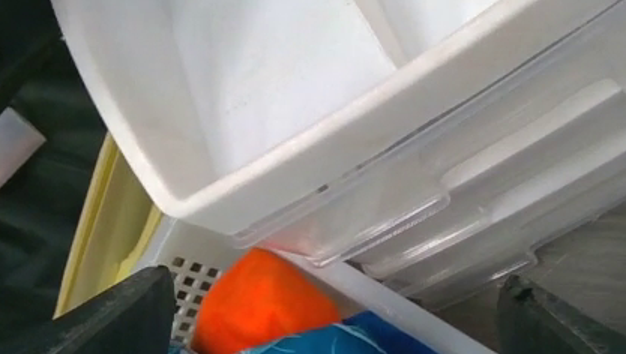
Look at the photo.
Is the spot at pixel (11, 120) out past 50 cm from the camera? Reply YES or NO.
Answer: YES
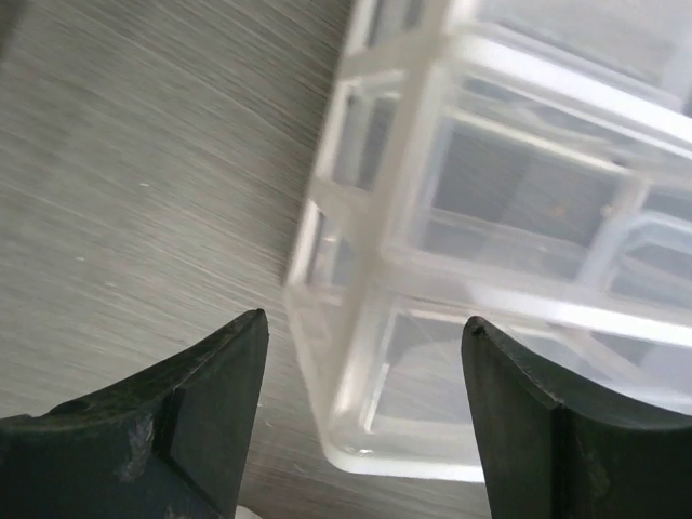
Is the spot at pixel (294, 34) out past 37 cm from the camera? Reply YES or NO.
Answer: NO
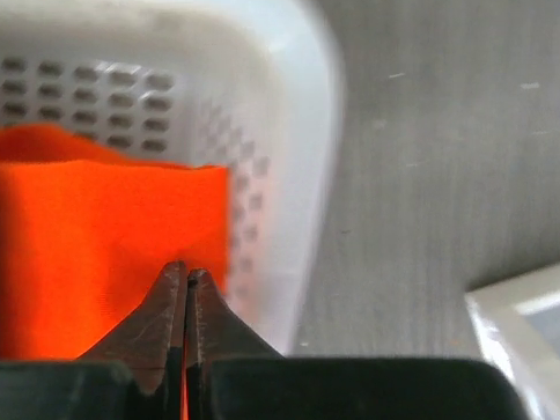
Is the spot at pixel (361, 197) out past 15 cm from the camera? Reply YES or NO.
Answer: YES
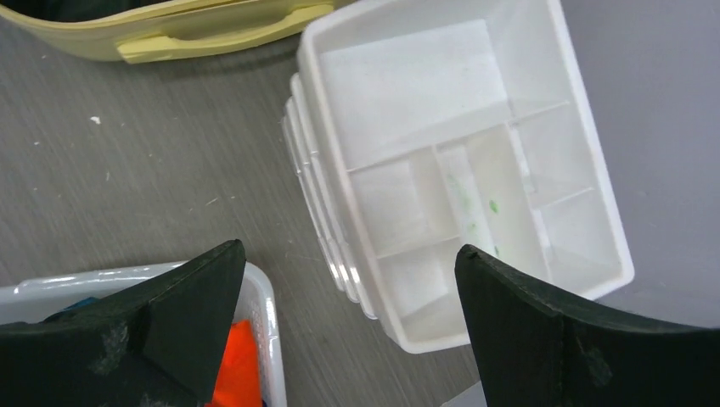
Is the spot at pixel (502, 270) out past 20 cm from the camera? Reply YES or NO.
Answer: NO
